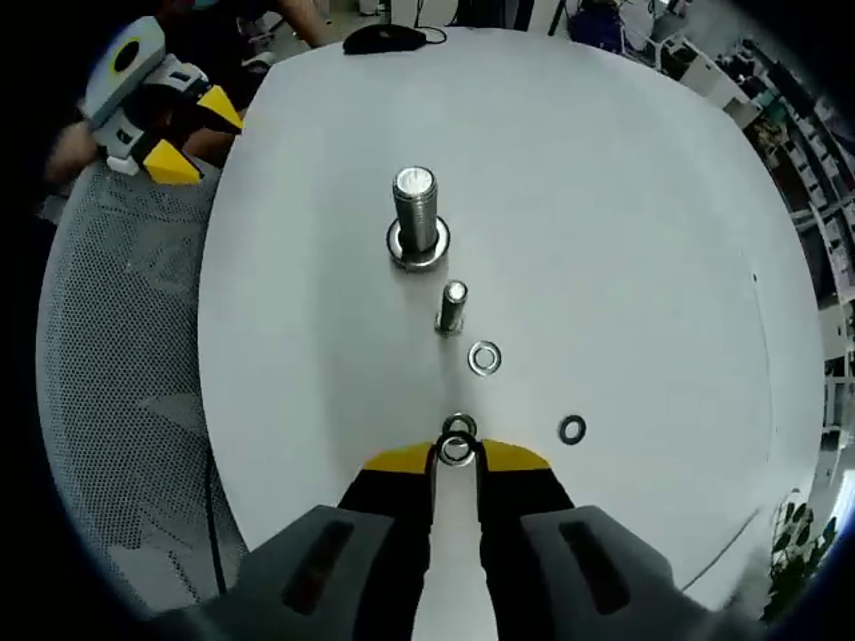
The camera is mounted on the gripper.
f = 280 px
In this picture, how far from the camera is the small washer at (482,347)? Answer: Looks like 0.162 m.
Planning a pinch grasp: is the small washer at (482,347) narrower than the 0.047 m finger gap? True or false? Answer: True.
